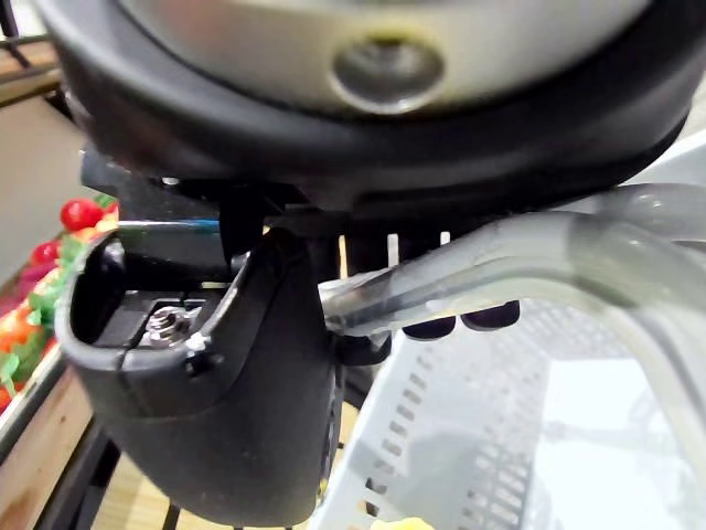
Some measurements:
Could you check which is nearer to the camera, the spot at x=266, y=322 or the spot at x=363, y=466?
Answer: The spot at x=266, y=322.
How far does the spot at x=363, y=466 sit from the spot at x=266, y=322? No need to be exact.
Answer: 22 cm.
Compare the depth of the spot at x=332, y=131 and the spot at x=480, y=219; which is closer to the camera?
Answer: The spot at x=332, y=131.
